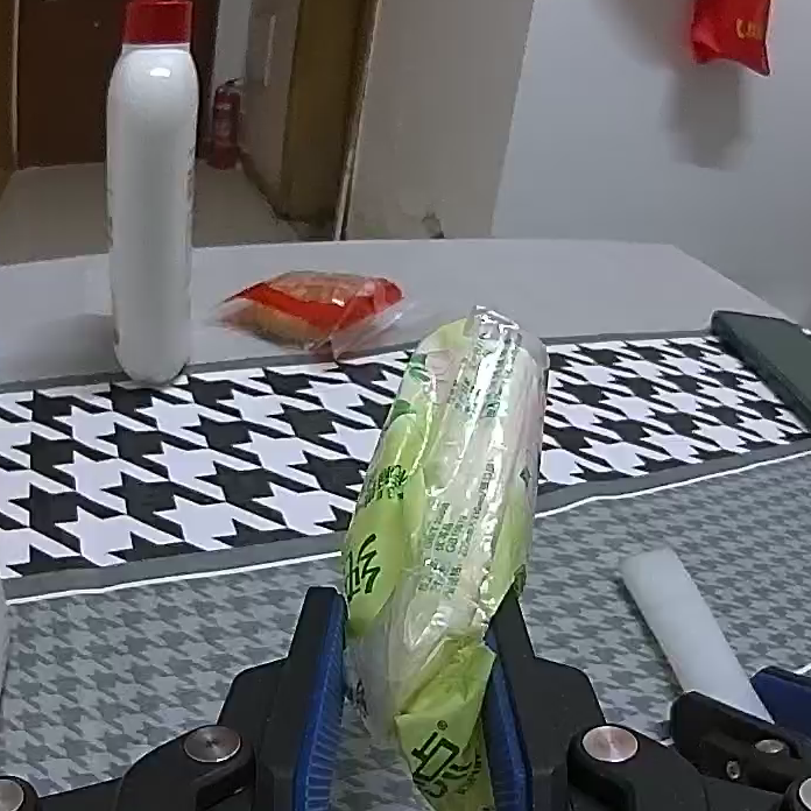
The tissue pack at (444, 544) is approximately 3 cm in width.
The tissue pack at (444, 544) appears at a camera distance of 11 cm.
